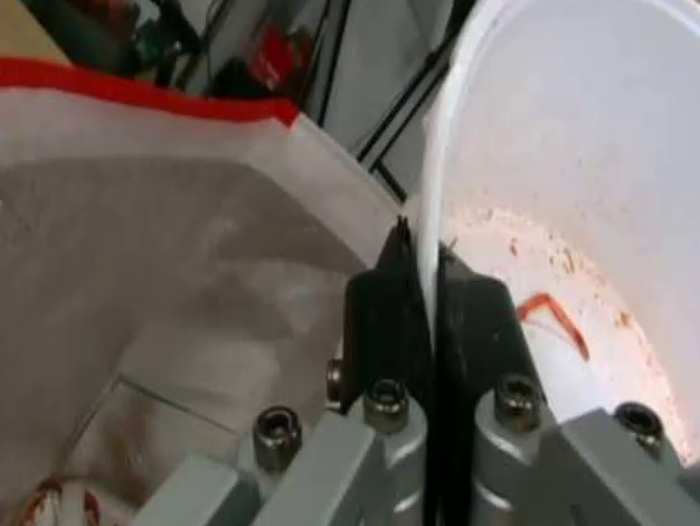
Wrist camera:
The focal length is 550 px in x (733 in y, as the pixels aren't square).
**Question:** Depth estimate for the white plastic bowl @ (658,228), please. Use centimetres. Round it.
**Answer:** 21 cm, roughly.

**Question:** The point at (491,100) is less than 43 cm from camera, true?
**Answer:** yes

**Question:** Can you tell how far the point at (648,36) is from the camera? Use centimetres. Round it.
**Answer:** That's 18 cm.

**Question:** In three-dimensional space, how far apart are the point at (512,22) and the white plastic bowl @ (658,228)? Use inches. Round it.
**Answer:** It's about 4 in.

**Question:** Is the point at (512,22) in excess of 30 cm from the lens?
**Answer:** no

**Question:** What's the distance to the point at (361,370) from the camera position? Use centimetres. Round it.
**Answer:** The depth is 10 cm.

